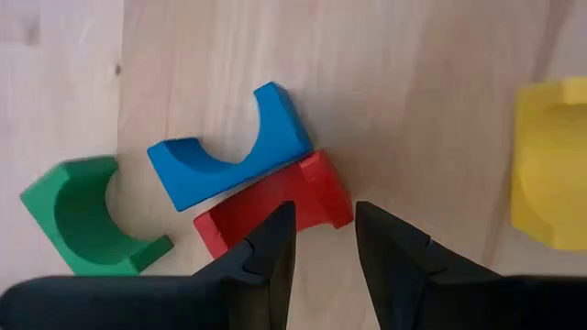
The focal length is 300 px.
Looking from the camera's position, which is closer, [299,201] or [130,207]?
[299,201]

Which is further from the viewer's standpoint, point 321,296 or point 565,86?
point 321,296

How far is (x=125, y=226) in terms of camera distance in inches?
6.35

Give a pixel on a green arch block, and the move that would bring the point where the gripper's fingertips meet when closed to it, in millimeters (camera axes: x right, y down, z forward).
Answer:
[79,215], offset (-114, 4, 32)

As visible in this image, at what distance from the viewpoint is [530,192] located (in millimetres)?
117

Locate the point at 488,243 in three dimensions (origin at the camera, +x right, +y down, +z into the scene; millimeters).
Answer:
(90, 35, 138)

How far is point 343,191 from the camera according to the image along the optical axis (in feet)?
0.391

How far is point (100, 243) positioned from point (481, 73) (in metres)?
0.194

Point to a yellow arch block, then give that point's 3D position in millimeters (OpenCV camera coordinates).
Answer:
(550,174), at (97, 2, 112)

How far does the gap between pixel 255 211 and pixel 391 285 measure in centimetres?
7.3

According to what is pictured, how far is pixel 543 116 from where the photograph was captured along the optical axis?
112mm

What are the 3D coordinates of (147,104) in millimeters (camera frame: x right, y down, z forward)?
(-75, -33, 150)

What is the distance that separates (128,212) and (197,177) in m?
0.068

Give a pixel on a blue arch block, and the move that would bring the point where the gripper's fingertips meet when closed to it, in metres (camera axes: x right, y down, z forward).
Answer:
(279, 134), offset (-0.016, -0.032, 0.004)

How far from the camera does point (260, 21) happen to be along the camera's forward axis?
5.40 inches

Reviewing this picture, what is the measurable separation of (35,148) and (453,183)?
0.717 ft

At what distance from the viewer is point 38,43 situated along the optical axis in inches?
6.01

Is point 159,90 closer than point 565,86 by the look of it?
No

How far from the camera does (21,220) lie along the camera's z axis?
0.170 meters

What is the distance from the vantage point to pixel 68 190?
132 mm
